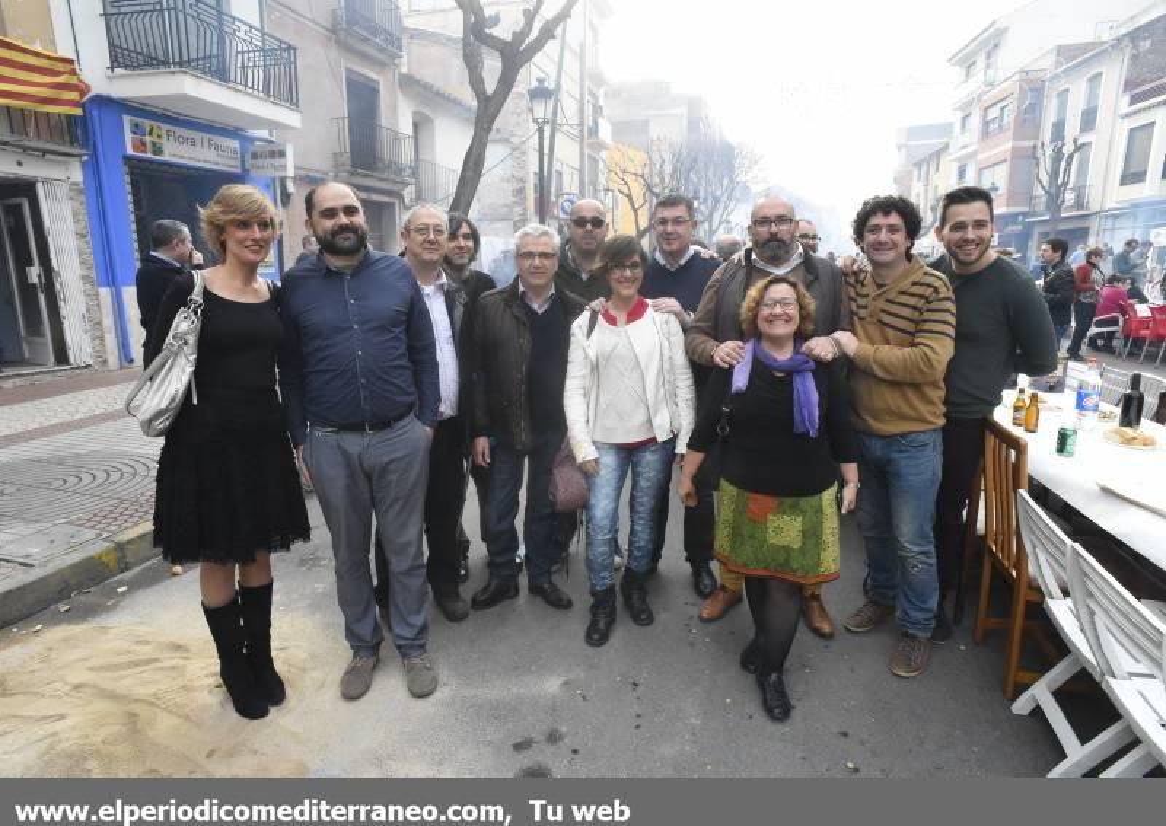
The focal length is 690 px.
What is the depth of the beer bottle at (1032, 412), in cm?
399.2
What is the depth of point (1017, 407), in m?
4.238
